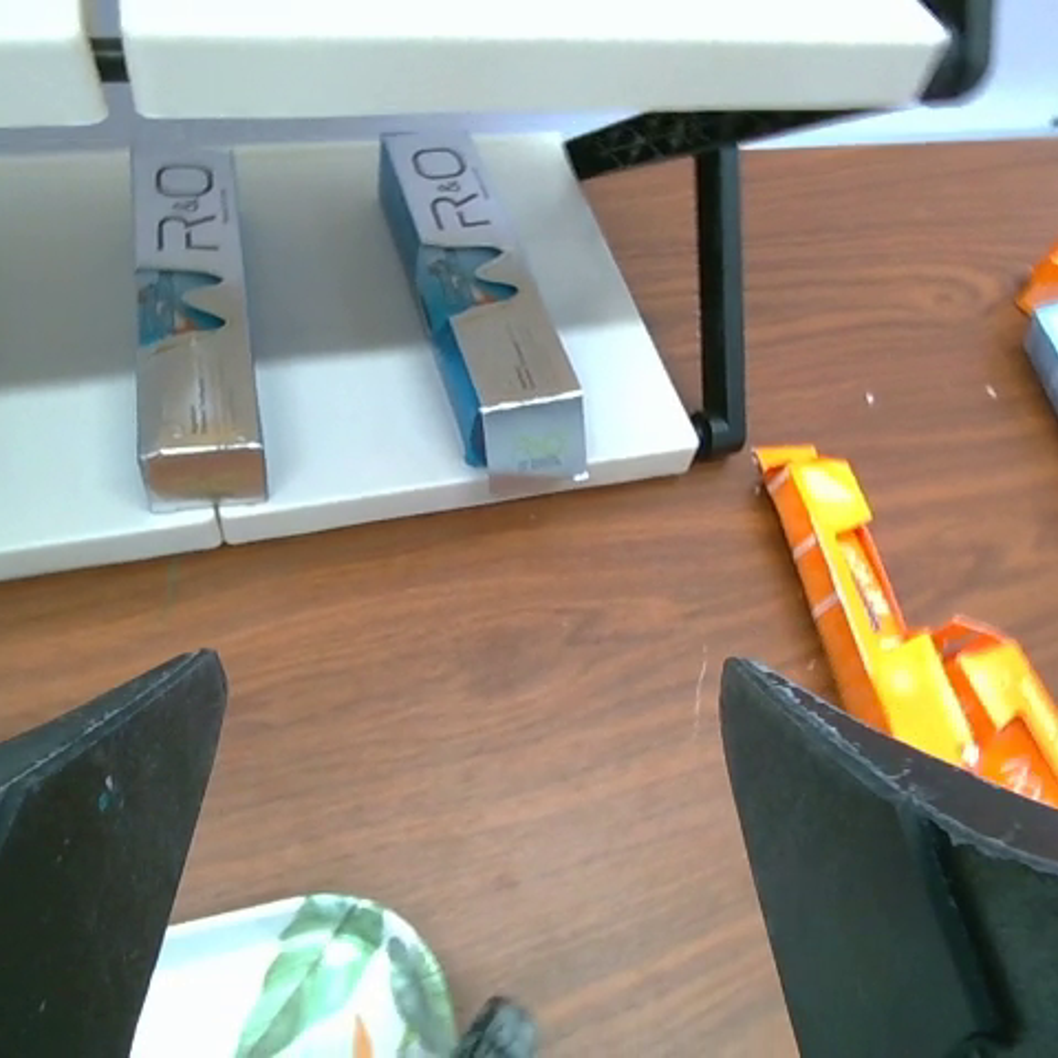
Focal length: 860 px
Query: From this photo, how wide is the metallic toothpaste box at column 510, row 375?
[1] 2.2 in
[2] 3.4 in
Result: [1] 2.2 in
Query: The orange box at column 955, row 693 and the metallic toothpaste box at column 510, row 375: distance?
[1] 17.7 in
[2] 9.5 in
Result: [2] 9.5 in
